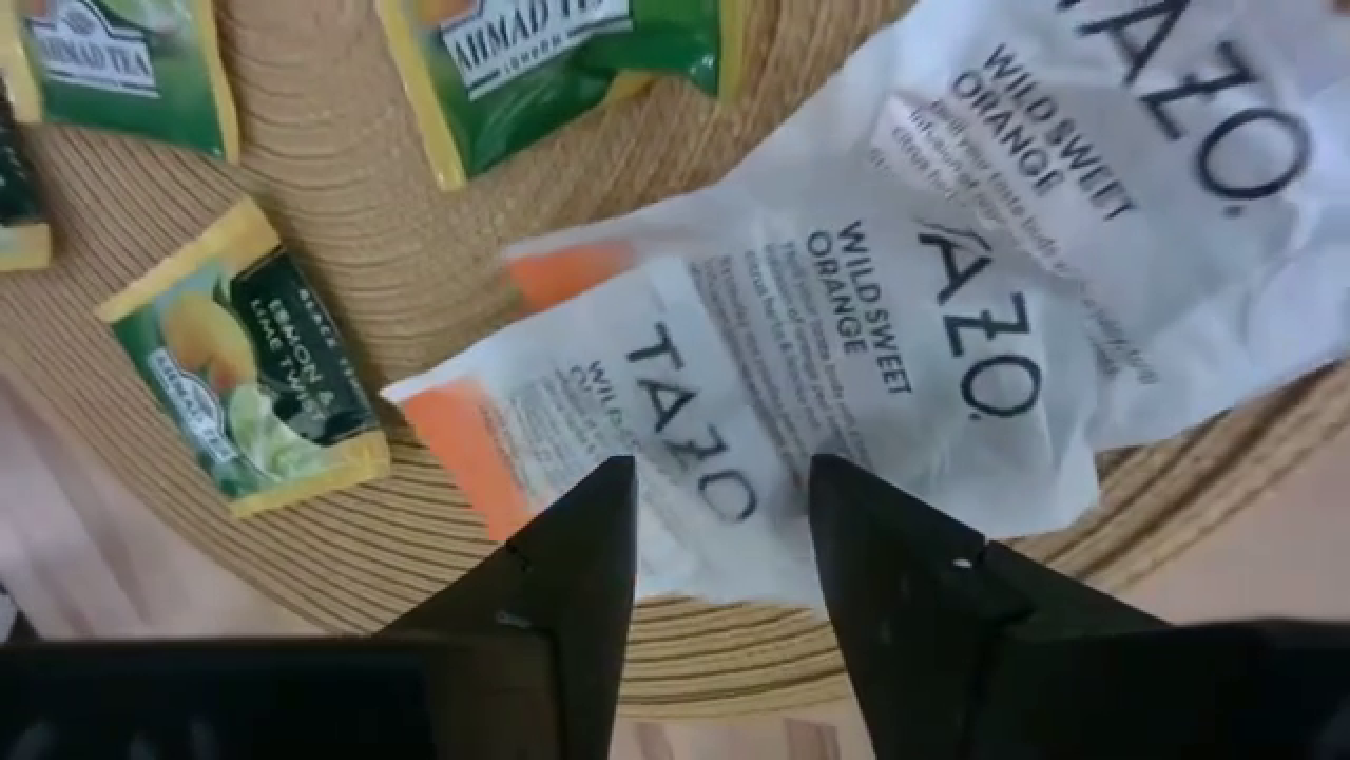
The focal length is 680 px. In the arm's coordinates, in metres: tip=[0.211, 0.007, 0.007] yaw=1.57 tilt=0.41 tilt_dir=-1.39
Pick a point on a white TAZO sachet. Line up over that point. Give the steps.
White TAZO sachet: at (792, 391)
Where the gripper would land: (758, 458)
Error right in the picture ~ 0.005 m
Error up in the picture ~ 0.014 m
Picture right, in the arm's axes = (cos(yaw), sin(yaw)) = (cos(1.57), sin(1.57)) = (0.001, 1.000)
Picture up, in the arm's axes = (-sin(yaw), cos(yaw)) = (-1.000, 0.001)
Move = error right * picture right + error up * picture up = 0.005 * (0.001, 1.000) + 0.014 * (-1.000, 0.001) = (-0.014, 0.005) m
New position = tip + move = (0.211, 0.007) + (-0.014, 0.005) = (0.197, 0.012) m
Distance to move = sqrt((-0.014)**2 + 0.005**2) = 0.015 m
Lined up to begin with (within 0.02 m)? 0.015 < 0.02, so yes
